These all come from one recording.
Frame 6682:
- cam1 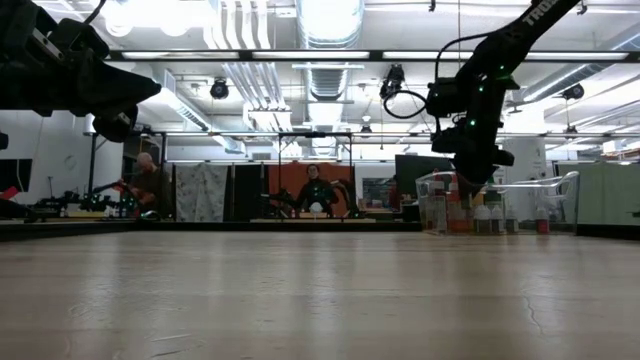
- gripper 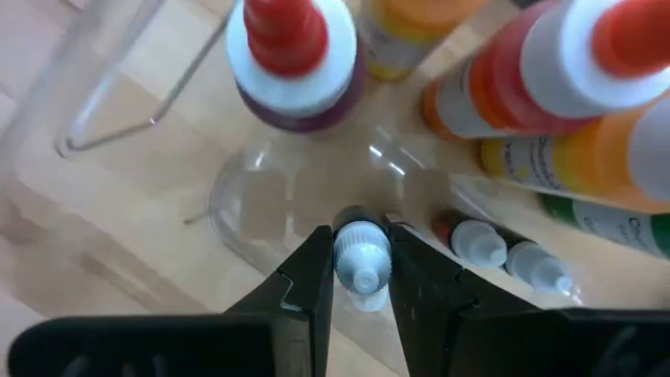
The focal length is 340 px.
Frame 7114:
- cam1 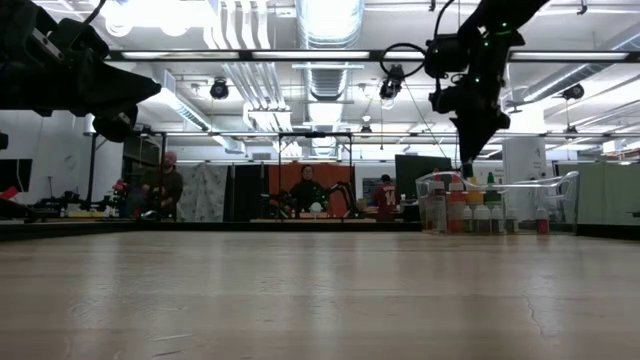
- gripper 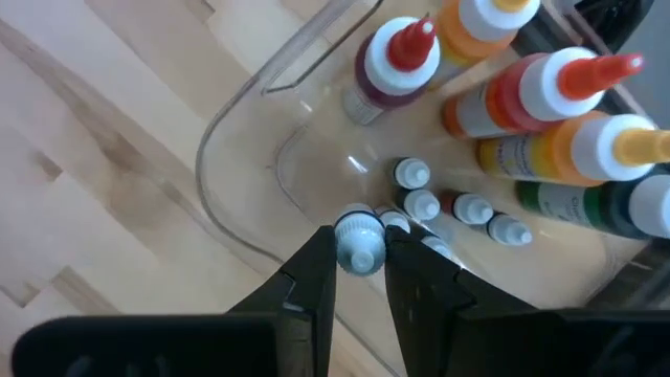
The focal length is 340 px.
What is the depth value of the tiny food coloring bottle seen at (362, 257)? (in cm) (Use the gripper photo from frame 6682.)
around 9.2 centimeters
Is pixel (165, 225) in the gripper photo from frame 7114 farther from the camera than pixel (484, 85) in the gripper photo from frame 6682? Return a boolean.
true
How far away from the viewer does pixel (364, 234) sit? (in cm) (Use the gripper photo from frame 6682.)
around 9.8 centimeters
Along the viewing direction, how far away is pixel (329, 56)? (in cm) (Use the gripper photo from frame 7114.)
around 22.4 centimeters
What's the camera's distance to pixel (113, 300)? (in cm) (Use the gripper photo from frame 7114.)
around 22.8 centimeters
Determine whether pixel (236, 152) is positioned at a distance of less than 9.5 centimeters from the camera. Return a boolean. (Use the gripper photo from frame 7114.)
false
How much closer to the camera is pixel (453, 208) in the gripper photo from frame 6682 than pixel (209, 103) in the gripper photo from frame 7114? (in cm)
4.8 centimeters
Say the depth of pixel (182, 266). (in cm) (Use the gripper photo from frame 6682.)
around 17.6 centimeters
